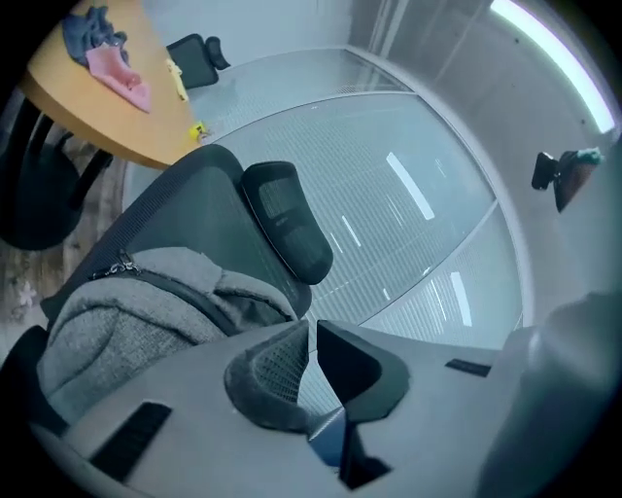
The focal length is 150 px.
i need the depth for the spot at pixel <291, 111>
Spell it out.
sixty-one centimetres
Is it the case that the spot at pixel <394, 220> is closer to the camera than the spot at pixel <280, 264>?
no
The spot at pixel <233, 215> and the spot at pixel <181, 187>: which one is nearer to the camera?
the spot at pixel <181, 187>
What's the z-distance of the spot at pixel <251, 230> from the camera? Spell it out.
thirty-two centimetres
distance from camera to the spot at pixel <217, 166>? Spell it out.
twenty-five centimetres
Length of the straight line joining the spot at pixel <233, 215> and the spot at pixel <251, 230>? Spell it out.
five centimetres
